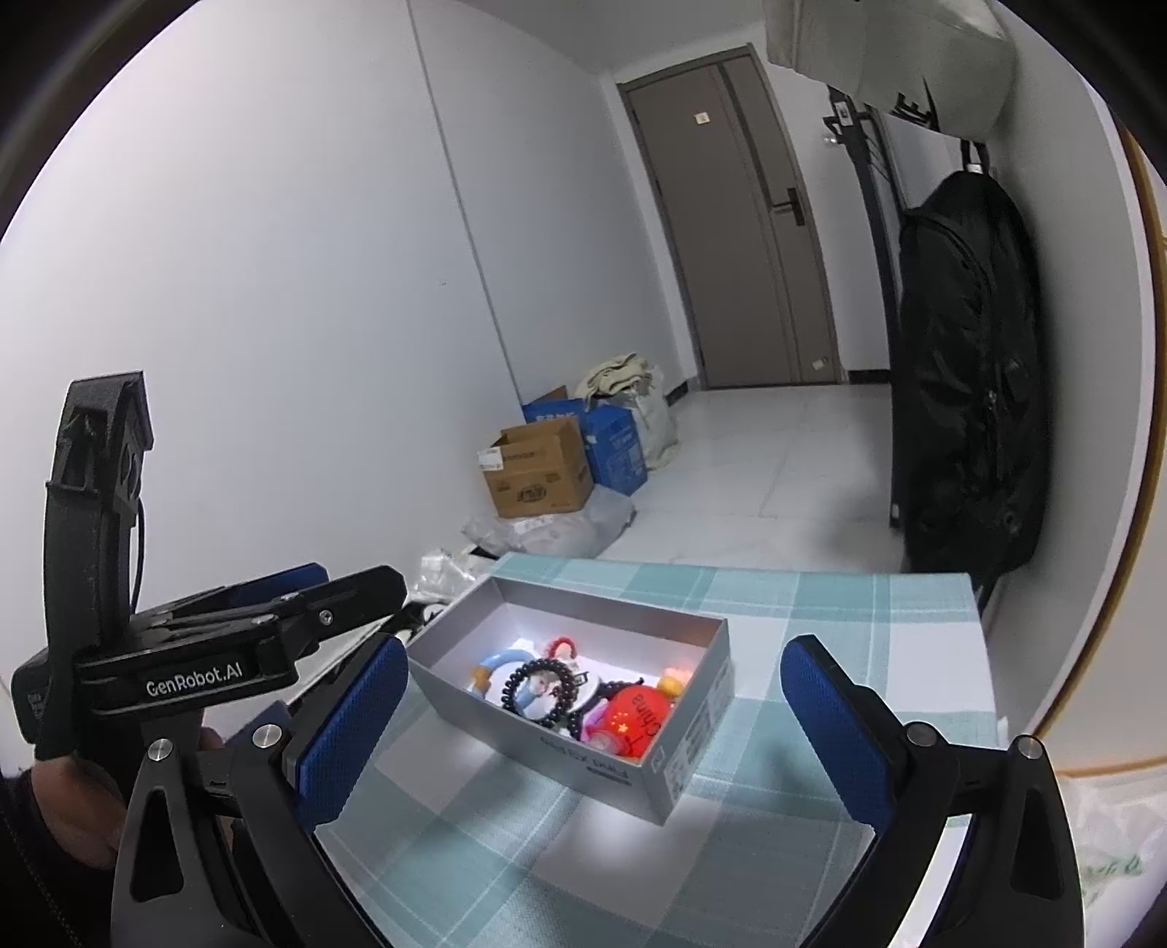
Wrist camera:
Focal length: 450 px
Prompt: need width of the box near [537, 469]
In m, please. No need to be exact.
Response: roughly 0.3 metres

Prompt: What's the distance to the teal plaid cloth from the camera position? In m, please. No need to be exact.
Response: roughly 0.2 metres

